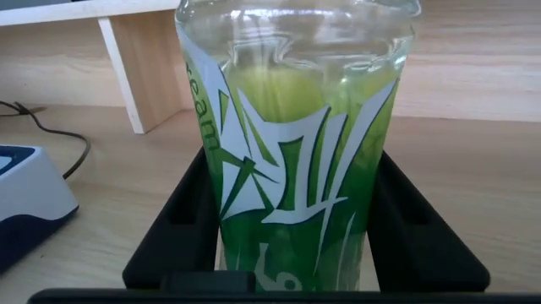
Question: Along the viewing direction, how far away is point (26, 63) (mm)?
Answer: About 568 mm from the camera.

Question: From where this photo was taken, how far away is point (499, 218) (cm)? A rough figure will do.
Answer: It's roughly 22 cm from the lens.

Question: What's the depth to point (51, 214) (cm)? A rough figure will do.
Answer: Maybe 23 cm.

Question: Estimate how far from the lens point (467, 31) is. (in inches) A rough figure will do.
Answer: I'd estimate 12 in.

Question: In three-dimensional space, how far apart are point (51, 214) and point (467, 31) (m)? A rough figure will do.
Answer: It comes to 0.46 m.

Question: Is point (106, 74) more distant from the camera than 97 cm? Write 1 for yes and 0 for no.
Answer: 0

